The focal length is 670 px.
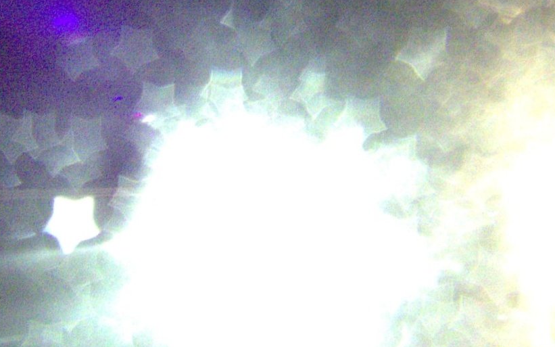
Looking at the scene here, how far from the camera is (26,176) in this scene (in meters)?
31.1

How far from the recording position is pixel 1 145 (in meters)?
30.3

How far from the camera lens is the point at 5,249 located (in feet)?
33.5

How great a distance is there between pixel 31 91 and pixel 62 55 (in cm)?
306

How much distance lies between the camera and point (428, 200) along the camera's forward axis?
16.3 feet

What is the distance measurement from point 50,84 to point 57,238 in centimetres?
1791

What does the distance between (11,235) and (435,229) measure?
10097mm

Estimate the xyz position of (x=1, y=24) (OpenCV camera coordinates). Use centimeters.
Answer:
(-1172, -612, 2695)

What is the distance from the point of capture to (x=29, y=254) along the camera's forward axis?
954cm

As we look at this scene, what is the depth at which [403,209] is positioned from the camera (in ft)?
16.9

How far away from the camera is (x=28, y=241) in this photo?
11696 millimetres

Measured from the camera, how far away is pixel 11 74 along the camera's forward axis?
28797 mm

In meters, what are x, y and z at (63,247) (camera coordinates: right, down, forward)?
(-3.50, 1.18, 10.65)

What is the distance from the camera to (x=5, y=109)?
30.4 metres

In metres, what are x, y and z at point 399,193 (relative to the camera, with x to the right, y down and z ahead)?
(0.87, 0.14, 5.13)
